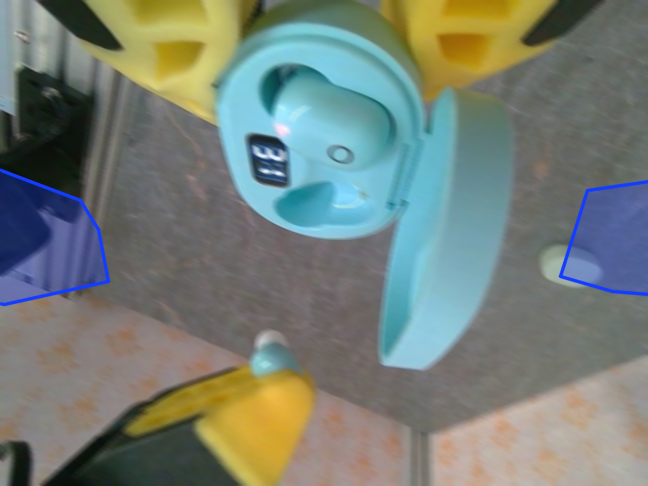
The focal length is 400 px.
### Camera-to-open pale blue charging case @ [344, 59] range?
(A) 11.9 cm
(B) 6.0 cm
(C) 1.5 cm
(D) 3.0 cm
B

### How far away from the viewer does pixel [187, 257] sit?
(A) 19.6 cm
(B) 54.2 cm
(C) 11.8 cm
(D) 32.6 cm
B

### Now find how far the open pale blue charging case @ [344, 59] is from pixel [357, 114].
0.9 cm

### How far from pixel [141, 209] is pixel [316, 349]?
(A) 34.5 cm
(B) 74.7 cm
A

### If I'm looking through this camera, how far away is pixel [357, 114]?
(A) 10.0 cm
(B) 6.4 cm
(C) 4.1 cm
B

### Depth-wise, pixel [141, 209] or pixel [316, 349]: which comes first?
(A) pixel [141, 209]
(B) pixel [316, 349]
A

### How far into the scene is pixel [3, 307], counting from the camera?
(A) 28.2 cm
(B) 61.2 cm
B

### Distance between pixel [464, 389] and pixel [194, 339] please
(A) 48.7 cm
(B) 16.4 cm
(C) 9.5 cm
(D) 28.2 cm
A

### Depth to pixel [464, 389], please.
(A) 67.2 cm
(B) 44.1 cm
A

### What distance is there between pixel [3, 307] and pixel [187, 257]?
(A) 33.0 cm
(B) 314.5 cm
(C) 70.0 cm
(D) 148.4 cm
A

